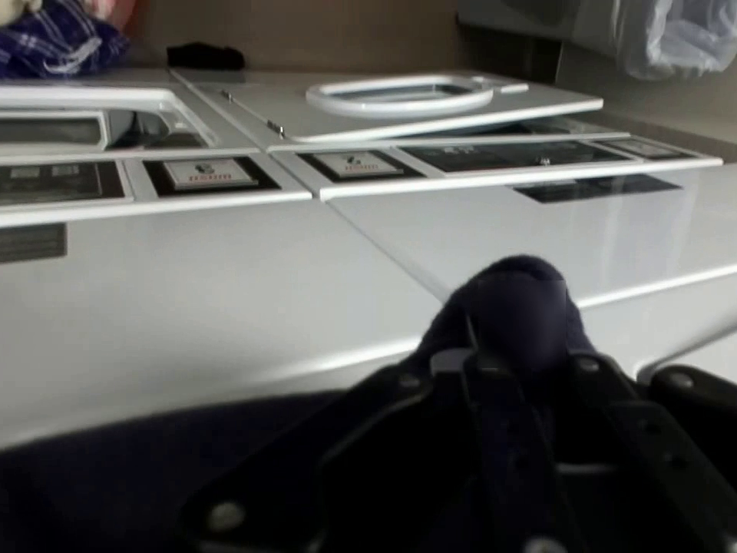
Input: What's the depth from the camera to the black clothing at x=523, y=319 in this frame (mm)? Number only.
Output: 141
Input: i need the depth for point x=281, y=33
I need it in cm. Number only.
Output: 153
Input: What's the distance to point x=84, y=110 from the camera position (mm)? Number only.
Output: 1049
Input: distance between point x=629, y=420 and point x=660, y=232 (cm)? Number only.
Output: 49
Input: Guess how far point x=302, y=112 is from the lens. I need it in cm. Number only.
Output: 94
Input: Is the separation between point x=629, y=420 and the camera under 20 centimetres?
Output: yes
